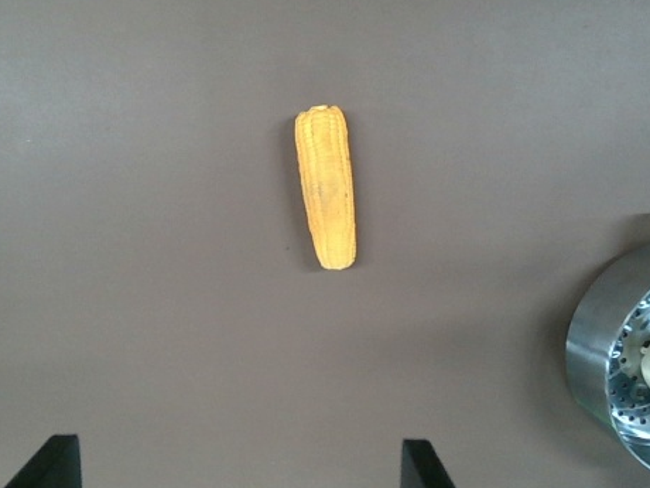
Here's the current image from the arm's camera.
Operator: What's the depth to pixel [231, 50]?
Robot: 52.9 centimetres from the camera.
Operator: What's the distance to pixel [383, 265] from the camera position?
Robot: 57.6 centimetres, roughly.
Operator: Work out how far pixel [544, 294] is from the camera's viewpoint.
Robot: It's about 59.6 centimetres away.
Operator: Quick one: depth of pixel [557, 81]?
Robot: About 56.2 centimetres from the camera.
